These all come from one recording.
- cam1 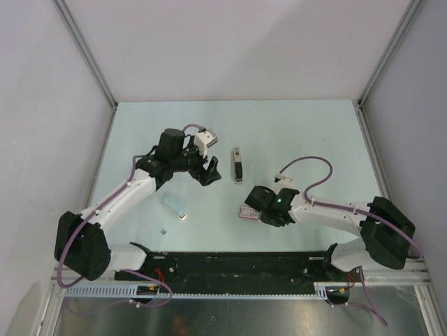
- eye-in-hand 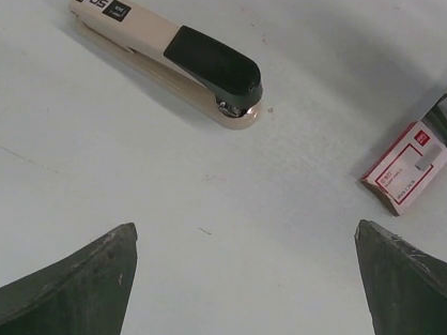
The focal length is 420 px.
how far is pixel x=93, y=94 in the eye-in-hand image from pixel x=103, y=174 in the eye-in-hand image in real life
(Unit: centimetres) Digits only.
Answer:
6.0
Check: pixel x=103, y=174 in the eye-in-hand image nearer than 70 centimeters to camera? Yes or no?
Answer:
Yes
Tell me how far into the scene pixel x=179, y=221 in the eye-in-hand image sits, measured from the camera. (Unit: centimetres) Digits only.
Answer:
30.2
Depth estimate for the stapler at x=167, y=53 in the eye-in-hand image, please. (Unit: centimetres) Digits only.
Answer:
28.7
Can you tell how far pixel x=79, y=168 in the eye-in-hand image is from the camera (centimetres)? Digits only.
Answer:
30.6
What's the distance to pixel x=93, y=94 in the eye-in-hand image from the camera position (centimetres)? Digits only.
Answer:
31.7
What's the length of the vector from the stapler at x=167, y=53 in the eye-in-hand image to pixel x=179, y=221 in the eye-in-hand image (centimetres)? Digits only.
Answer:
11.7
